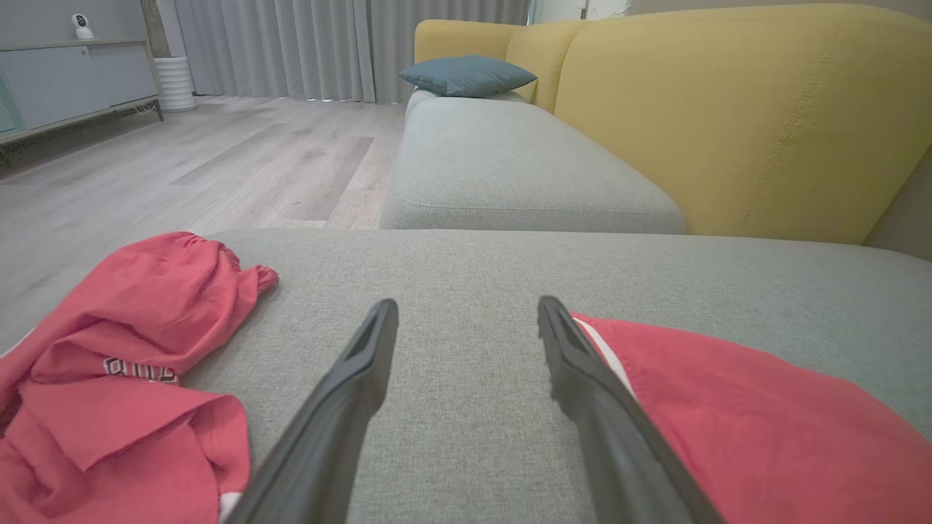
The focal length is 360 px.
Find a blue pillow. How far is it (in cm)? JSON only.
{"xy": [466, 73], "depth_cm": 153.4}
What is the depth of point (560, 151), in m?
0.819
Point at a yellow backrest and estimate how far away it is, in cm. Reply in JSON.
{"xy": [727, 109], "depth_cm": 61.0}
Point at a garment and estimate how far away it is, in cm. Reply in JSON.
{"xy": [727, 423], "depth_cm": 17.6}
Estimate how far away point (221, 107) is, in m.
2.796
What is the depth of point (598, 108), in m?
1.105
